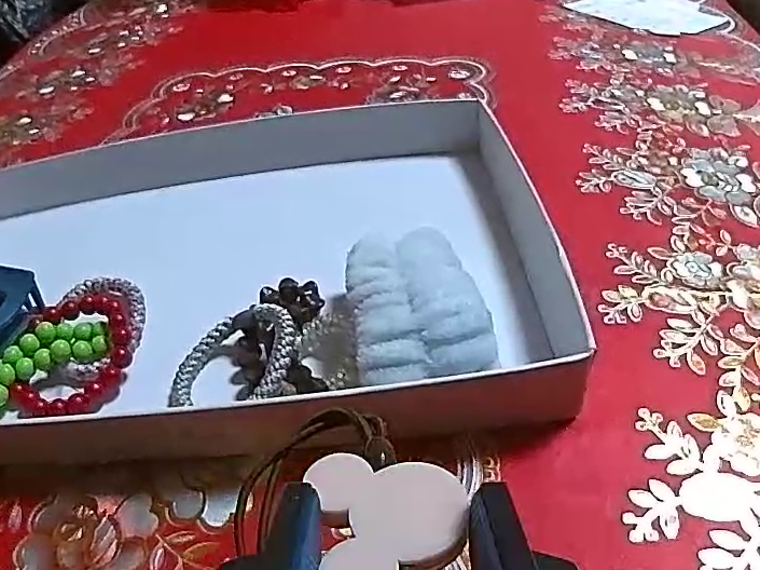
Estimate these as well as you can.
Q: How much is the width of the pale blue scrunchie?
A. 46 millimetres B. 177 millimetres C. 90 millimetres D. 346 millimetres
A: A
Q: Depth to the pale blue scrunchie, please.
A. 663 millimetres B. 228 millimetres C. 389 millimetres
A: B
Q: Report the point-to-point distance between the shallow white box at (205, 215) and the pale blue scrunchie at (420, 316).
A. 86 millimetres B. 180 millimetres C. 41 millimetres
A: B
